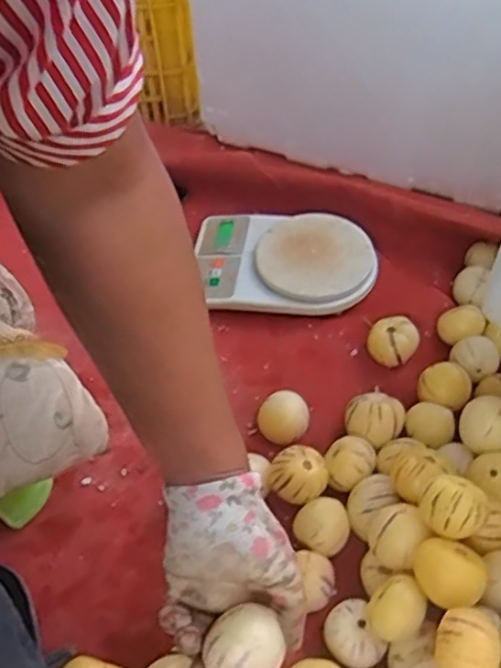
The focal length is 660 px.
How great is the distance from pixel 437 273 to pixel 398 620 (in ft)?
1.461

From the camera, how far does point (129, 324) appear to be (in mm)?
385

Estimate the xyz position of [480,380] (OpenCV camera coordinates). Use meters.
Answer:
(0.235, 0.048, 0.658)

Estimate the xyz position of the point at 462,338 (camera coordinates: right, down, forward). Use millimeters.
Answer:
(226, 5, 692)

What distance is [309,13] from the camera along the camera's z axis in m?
0.844

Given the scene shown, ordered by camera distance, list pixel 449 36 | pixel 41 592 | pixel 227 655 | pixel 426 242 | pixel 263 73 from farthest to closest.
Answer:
pixel 263 73 > pixel 426 242 > pixel 449 36 > pixel 41 592 > pixel 227 655

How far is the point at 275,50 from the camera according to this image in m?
0.905

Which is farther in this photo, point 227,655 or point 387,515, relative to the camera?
point 387,515

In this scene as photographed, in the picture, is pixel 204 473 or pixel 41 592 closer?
pixel 204 473

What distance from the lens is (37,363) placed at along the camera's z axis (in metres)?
0.519

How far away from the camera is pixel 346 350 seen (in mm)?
732

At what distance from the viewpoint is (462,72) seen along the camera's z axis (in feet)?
2.307

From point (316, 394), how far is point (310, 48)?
0.466 meters

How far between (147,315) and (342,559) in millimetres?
300

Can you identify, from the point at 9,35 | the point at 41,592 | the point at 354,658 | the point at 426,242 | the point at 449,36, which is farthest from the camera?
the point at 426,242

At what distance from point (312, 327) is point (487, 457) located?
0.267 meters

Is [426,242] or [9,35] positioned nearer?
[9,35]

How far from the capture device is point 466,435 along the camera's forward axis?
585mm

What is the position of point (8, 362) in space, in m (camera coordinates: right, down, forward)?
(-0.173, 0.021, 0.494)

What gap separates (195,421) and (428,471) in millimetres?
217

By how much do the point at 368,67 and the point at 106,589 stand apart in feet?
2.159

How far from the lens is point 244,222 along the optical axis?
837mm

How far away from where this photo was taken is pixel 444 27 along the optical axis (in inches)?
27.51
